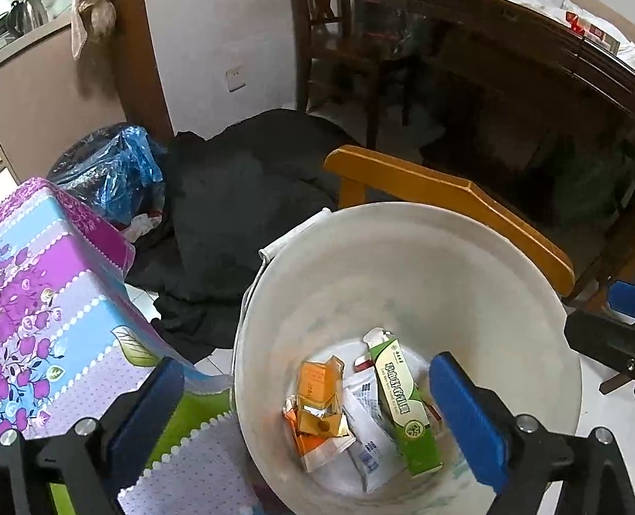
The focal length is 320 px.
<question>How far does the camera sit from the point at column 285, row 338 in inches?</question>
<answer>I'd estimate 11.1 in.</answer>
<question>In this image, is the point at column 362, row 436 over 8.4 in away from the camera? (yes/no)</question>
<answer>Yes</answer>
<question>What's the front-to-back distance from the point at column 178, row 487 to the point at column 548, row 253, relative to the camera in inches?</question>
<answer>That's about 3.9 in.</answer>
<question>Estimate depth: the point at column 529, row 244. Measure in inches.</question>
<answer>9.7 in from the camera.</answer>
